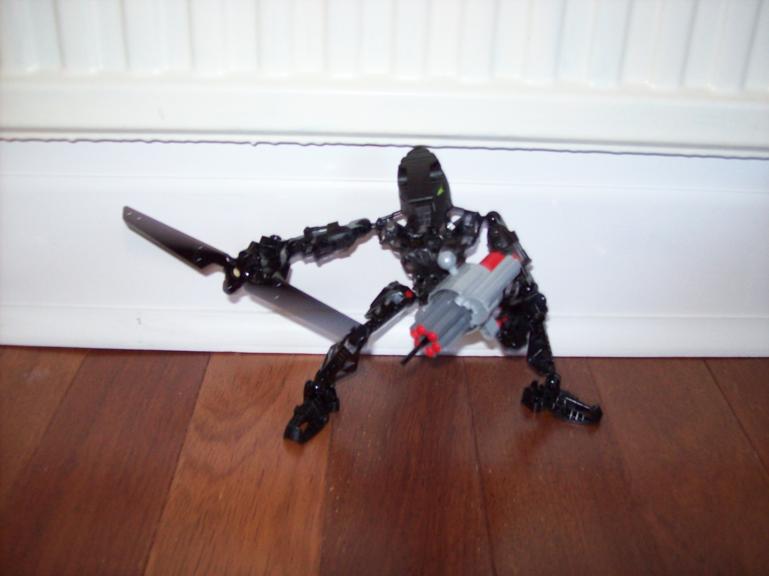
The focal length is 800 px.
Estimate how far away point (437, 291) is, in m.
0.425
